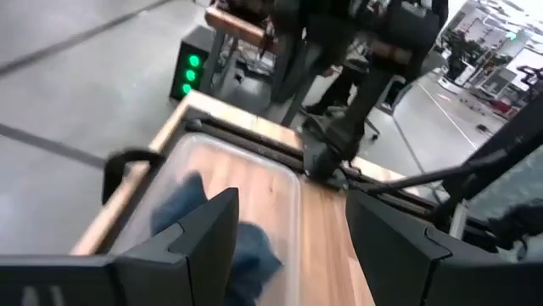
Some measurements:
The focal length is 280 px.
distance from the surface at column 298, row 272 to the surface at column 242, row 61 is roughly 2.43 meters
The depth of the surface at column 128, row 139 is 1.69 meters.
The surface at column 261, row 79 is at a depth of 2.85 meters.
